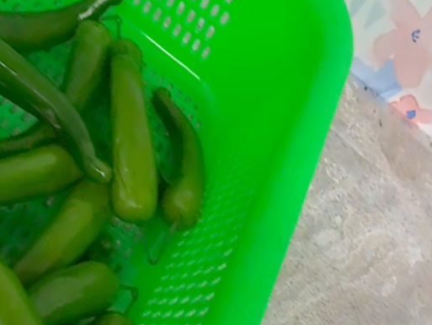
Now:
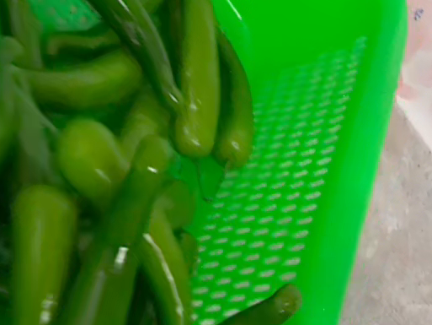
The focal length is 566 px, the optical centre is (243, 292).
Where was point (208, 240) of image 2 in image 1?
[154, 302]
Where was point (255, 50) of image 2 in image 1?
[221, 108]
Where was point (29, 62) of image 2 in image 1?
out of view
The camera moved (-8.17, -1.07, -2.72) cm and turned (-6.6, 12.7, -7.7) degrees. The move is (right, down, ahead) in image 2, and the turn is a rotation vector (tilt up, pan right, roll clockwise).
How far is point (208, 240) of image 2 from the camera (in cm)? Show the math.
In image 1: (154, 302)
Lens distortion: small
Without the rotation = (154, 302) rotated by (6.6, -12.7, 7.7) degrees = (22, 213)
Parallax in x = 22 − 208 = -186 px
Pixels from centre = 22 − 243 = -221 px
Depth = (focal length × move right − pixels from centre × move ahead) / parallax = (566 × (-8.17) − (-221) × (-2.72)) / (-186) = (-4624.22 − 601.12) / (-186) = -5225.34 / (-186) = 28.1 cm
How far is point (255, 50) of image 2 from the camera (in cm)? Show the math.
In image 1: (221, 108)
Lens distortion: small, but non-square pixels can throw off triangulation
Estimated depth ≈ 36.2 cm
